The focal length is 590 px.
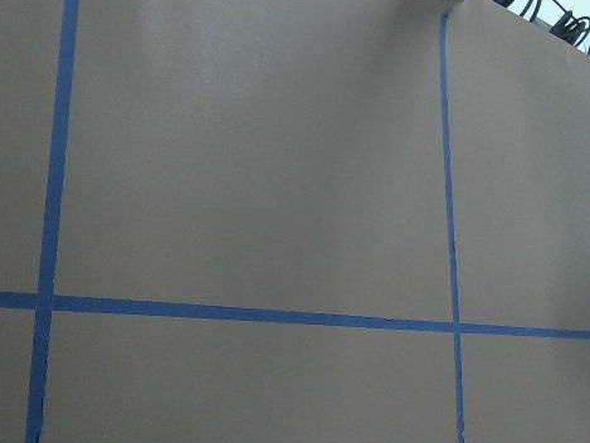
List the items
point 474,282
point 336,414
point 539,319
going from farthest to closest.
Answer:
point 539,319 → point 474,282 → point 336,414

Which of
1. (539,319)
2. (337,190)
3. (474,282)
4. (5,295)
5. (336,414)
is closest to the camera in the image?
(5,295)

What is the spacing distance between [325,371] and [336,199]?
151 mm

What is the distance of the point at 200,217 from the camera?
0.44 meters

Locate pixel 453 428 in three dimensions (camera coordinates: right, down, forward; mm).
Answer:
(152, 199, 564)

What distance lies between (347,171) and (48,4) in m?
0.28

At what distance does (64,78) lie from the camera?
0.39m

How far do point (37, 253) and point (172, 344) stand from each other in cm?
11.1

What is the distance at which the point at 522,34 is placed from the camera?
2.515 ft

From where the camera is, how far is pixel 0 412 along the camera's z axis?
0.33m

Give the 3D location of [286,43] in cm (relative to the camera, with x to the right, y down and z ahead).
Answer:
(-0.8, -15.6, 52.1)

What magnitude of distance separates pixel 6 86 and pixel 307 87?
0.25m

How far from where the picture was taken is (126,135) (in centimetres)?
41.3

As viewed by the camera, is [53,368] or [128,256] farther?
[128,256]

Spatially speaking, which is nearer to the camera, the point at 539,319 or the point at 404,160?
the point at 404,160

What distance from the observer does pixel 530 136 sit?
2.416 feet

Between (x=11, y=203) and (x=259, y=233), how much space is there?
0.19 m

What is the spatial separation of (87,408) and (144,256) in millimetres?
107

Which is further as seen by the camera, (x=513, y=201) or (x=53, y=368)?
(x=513, y=201)

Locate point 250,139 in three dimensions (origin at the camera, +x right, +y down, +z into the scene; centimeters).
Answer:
(-3.6, -6.7, 48.0)

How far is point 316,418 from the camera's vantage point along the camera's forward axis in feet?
1.54

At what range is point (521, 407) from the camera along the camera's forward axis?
63.4 cm

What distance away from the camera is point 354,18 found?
1.903 feet
